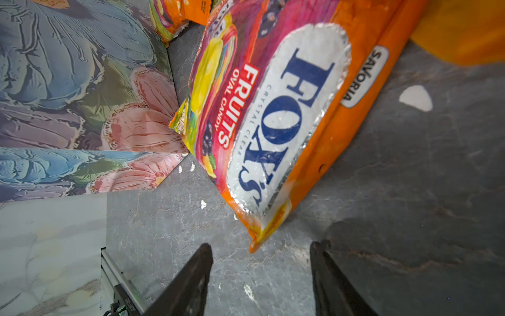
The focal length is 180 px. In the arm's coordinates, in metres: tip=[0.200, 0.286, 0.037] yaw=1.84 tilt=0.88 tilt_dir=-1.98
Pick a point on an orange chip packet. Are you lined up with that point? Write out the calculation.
Orange chip packet: at (295, 62)
Spot straight below the gripper: (288, 238)
Error right in the image: about 0.024 m
Error up in the image: about 0.088 m
Image right, in the arm's axes = (cos(yaw), sin(yaw)) = (cos(1.84), sin(1.84)) = (-0.266, 0.964)
Image up, in the arm's axes = (-sin(yaw), cos(yaw)) = (-0.964, -0.266)
Move = error right * image right + error up * image up = 0.024 * (-0.266, 0.964) + 0.088 * (-0.964, -0.266) = (-0.091, 0.000) m
Target = tip + move = (0.200, 0.286) + (-0.091, 0.000) = (0.109, 0.286) m
Length of the move = sqrt((-0.091)^2 + 0.000^2) = 0.091 m
Lined up (within 0.02 m)? 0.091 >= 0.02, so no
